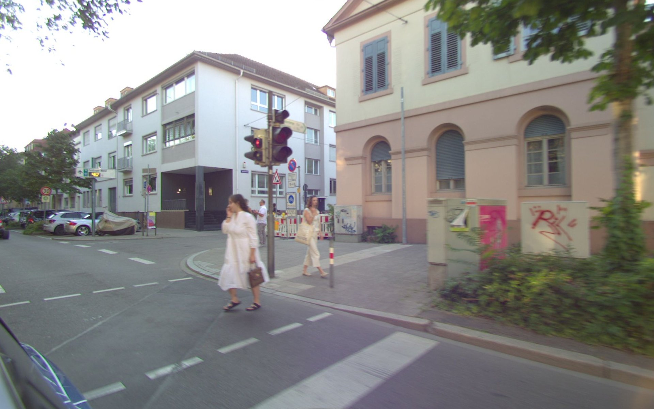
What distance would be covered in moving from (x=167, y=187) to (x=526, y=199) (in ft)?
76.1

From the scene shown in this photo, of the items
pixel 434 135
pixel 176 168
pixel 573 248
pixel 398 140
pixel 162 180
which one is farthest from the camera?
pixel 162 180

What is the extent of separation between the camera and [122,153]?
1184 inches

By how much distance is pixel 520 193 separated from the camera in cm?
979

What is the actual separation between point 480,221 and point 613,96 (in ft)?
7.18

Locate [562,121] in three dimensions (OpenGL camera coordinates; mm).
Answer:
(6513, 2152, -9202)

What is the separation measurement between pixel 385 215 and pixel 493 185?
3.93 metres

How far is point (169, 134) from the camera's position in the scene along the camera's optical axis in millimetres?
24483

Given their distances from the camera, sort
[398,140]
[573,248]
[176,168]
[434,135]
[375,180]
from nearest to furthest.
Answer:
[573,248] < [434,135] < [398,140] < [375,180] < [176,168]

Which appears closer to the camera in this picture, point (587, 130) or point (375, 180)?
point (587, 130)

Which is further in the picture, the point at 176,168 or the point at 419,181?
the point at 176,168

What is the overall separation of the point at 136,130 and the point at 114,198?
798 centimetres

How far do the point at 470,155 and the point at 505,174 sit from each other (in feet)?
3.85

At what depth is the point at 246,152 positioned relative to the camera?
2397cm

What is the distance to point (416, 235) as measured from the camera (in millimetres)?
11633

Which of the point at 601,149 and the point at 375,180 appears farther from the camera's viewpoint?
the point at 375,180

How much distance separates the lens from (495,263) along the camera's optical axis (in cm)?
460

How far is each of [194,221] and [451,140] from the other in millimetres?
18551

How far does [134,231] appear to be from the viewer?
18.9 meters

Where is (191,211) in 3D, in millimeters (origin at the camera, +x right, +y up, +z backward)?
(-10154, -611, -26516)

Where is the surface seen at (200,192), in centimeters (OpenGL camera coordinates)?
(-766, 68, -2136)

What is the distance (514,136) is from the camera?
9.76 metres

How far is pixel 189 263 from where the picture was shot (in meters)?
10.2
